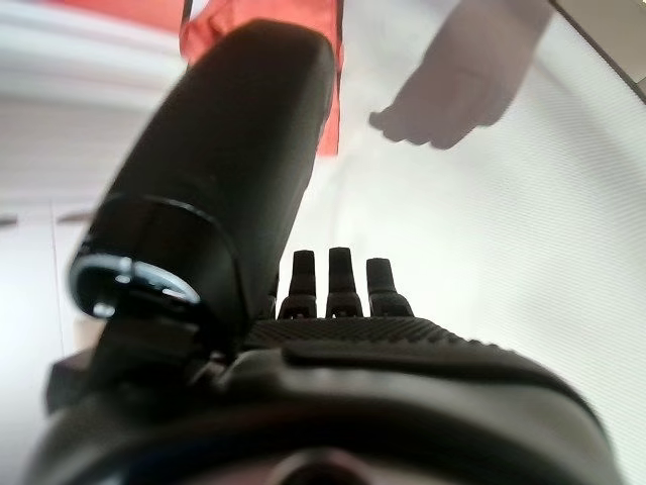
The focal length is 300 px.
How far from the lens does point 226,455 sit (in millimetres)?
46

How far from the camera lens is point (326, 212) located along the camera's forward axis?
40.6cm

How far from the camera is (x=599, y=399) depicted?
0.227 meters

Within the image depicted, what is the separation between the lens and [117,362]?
5.4 cm

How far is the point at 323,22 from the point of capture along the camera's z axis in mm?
401

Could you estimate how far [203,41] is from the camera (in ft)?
1.525

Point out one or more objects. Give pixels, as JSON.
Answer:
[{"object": "red cloth", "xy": [330, 135]}]

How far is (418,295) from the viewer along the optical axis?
31.4cm
